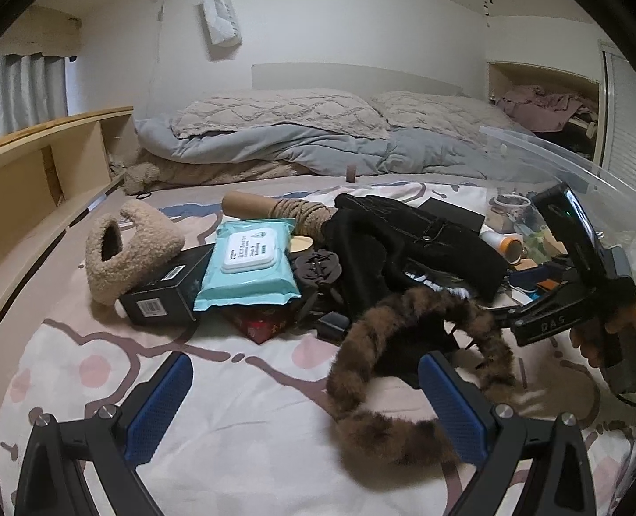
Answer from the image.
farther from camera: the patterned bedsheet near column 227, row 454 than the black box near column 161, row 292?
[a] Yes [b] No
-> b
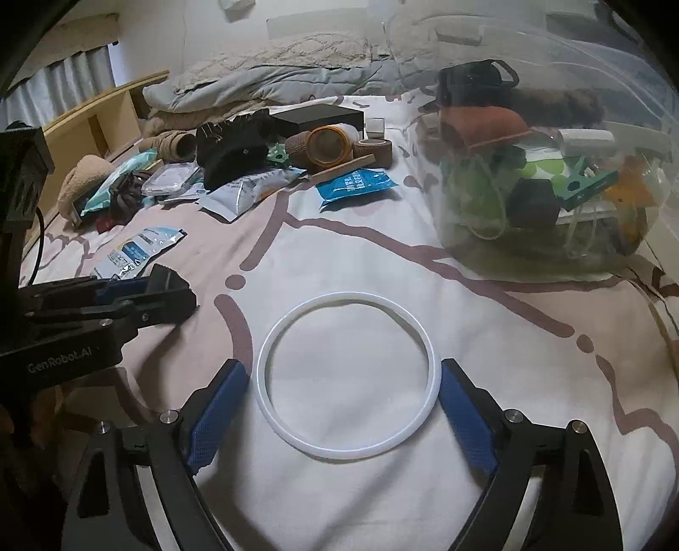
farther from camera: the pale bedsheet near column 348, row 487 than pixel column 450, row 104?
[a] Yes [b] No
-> b
